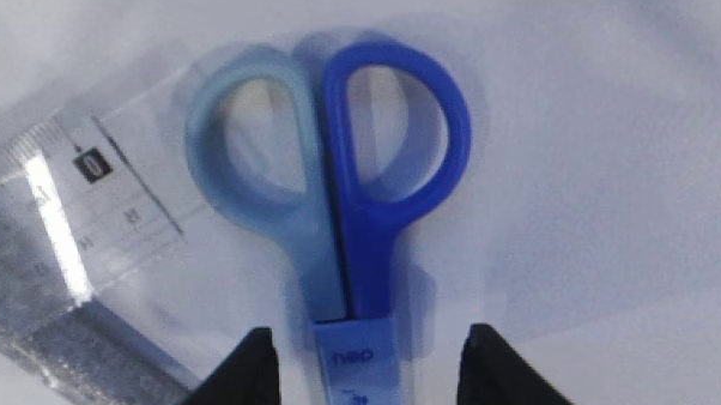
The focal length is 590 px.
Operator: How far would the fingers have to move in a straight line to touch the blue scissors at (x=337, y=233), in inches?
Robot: ~1 in.
